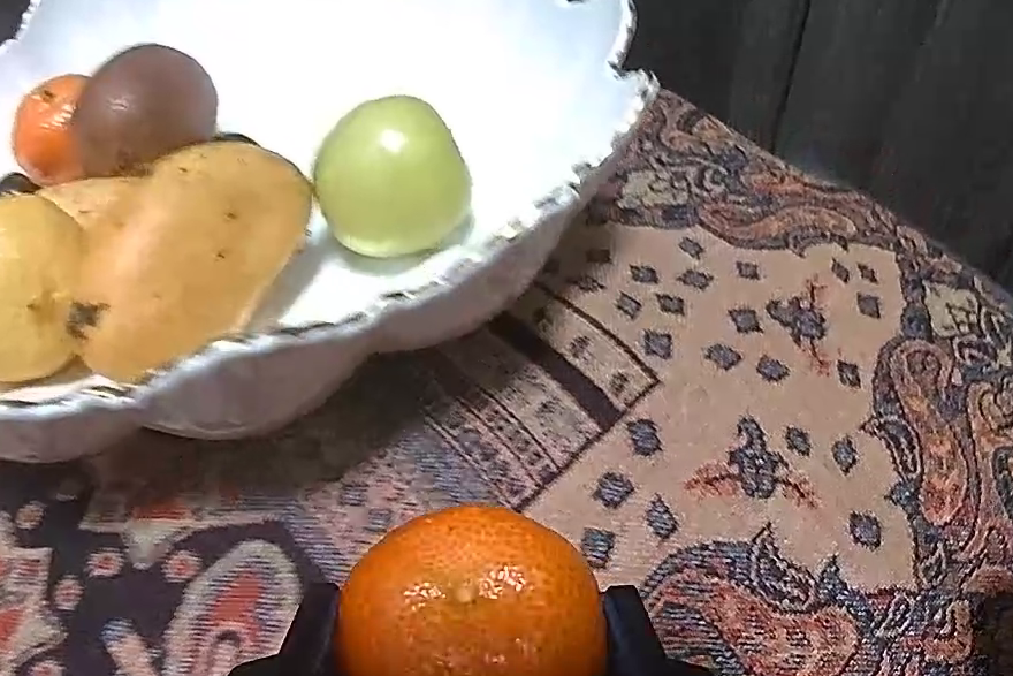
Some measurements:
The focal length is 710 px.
<question>Suppose each object is pasted where the other one was. Is the green apple near (391, 191) now to the right or left of the small mandarin near (46, 128)?</question>
<answer>left</answer>
<question>Dragging both straight at the camera, does the orange mandarin near (470, 640) reach it before the yellow pear near (184, 258)?</question>
<answer>yes</answer>
<question>If the arm was aimed at the yellow round fruit near (0, 289) but stopped at the orange mandarin near (470, 640), on which side of its target did it miss, left or right?</question>
<answer>right</answer>
<question>If pixel size alone were used to judge real size, would that method overestimate or underestimate the orange mandarin near (470, 640) relative to the green apple near (391, 191)?</question>
<answer>overestimate</answer>
<question>Which way in the image would the yellow round fruit near (0, 289) need to slide to cover the yellow pear near (184, 258), right or left?</question>
<answer>right</answer>
<question>After turning the image 90 degrees clockwise, is the green apple near (391, 191) above or below the brown fruit near (144, 105)?</question>
<answer>below</answer>
